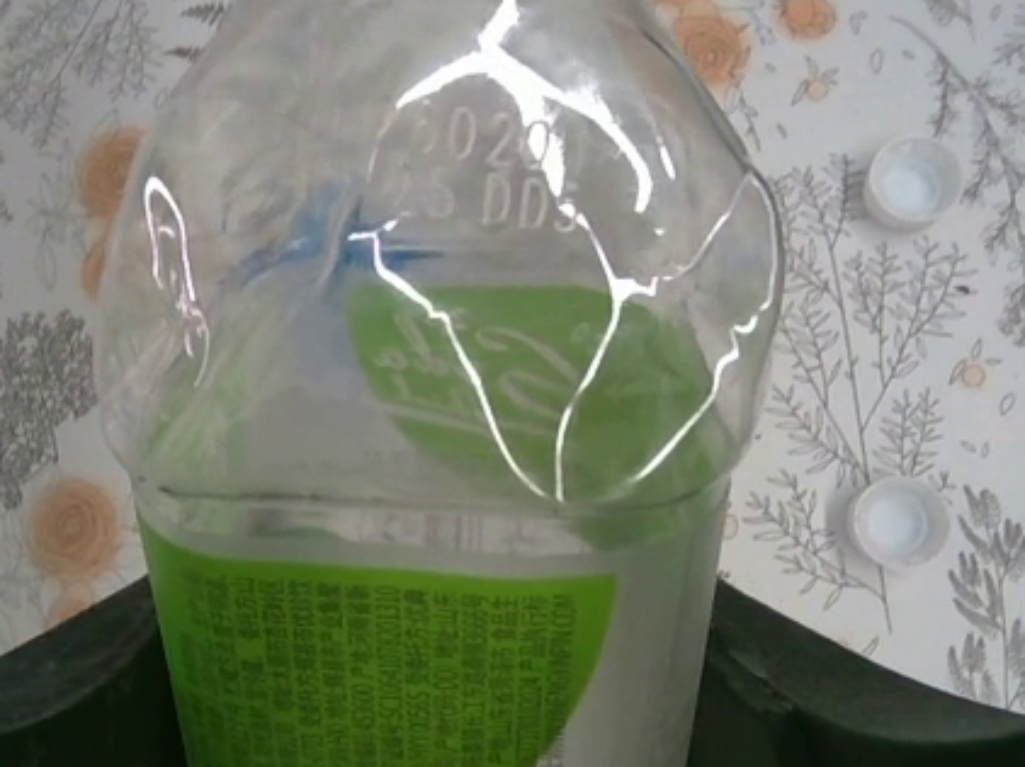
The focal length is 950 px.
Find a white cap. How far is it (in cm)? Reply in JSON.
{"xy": [914, 175], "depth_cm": 33.8}
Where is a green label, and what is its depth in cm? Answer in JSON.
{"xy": [363, 707], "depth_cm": 7.7}
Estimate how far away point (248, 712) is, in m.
0.080
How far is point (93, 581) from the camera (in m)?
0.375
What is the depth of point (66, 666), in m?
0.086
